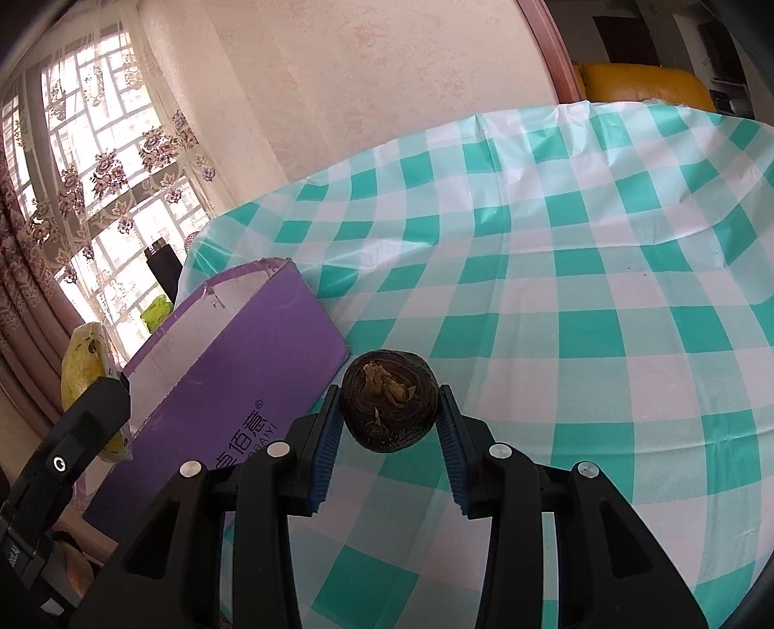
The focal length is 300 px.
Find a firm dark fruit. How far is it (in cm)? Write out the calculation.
Position in the image: (388, 389)
Endpoints: (389, 350), (389, 452)
Size in pixels = 452 − 350 = 102 px
True size ≈ 4.0 cm
Distance = focal length × true size ÷ size in pixels = 300 × 4.0 ÷ 102 = 11.8 cm
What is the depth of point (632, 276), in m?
0.225
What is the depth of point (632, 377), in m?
0.159
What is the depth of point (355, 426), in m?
0.109
